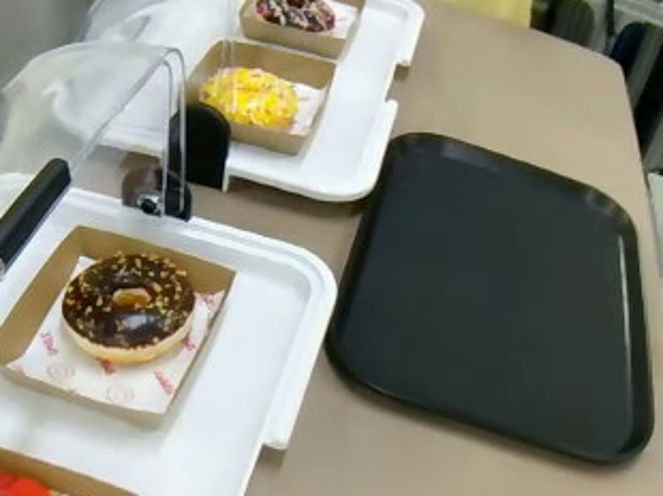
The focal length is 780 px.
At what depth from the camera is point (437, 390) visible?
0.56m

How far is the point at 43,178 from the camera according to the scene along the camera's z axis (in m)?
0.34

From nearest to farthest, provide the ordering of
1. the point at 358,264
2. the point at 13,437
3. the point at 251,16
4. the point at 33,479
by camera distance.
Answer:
the point at 33,479
the point at 13,437
the point at 358,264
the point at 251,16

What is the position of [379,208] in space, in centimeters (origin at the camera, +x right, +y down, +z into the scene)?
(4.4, -3.6, 70.1)

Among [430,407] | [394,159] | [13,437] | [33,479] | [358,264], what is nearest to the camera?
[33,479]

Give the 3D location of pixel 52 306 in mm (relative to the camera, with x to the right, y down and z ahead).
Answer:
(-200, 40, 533)

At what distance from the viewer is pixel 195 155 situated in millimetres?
655

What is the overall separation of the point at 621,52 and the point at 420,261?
1280 mm

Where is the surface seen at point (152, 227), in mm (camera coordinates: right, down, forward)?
(-139, -17, 599)

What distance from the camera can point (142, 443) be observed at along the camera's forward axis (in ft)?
1.56

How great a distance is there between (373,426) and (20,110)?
0.31m

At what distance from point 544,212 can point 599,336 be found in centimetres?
15.6

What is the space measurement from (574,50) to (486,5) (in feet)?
1.23

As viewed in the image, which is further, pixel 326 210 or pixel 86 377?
pixel 326 210

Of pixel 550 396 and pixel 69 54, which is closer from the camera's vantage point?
pixel 69 54

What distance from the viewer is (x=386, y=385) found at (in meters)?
0.55

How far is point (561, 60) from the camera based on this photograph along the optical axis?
3.371 feet

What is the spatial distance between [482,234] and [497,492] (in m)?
0.27

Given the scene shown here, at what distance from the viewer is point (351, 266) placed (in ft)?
2.06

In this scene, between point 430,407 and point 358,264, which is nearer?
point 430,407

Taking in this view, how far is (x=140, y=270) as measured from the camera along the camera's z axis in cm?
55.2

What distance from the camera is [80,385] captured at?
0.49m

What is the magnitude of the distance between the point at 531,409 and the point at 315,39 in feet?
1.63
